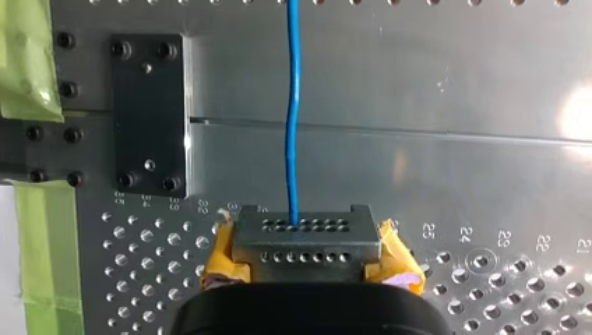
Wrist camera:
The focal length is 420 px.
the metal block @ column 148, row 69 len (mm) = 97
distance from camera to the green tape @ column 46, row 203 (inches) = 11.6
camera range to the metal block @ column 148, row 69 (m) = 0.253
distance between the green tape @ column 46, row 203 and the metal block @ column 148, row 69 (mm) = 126
